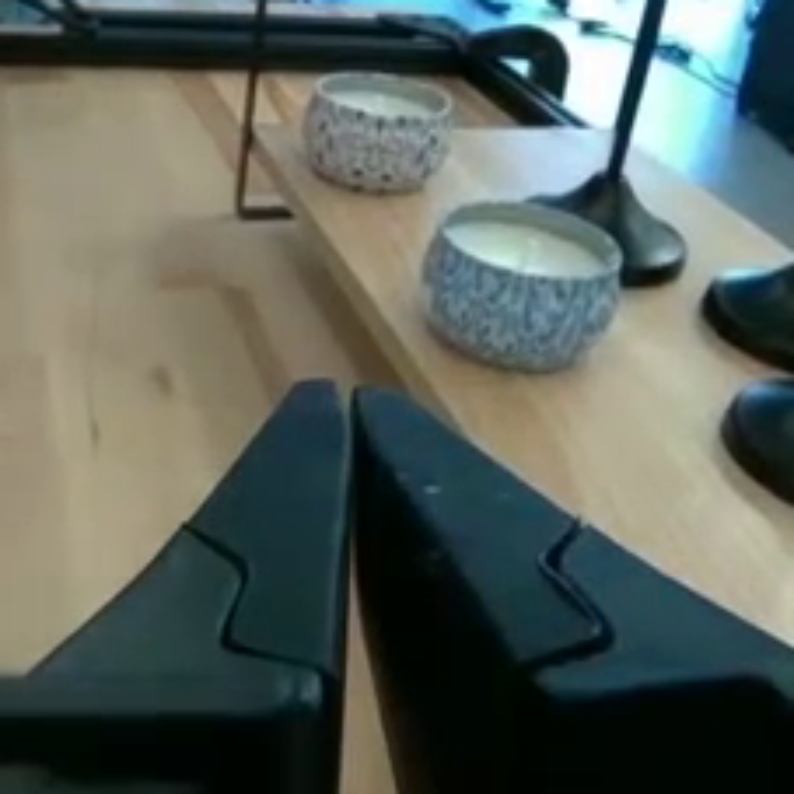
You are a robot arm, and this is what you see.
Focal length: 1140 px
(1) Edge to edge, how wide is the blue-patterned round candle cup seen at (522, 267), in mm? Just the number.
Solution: 57
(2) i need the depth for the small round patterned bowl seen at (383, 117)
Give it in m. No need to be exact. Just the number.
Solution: 0.46
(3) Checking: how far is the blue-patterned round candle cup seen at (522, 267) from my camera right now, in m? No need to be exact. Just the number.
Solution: 0.37
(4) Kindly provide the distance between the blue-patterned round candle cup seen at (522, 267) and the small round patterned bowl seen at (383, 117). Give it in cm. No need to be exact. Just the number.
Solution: 12
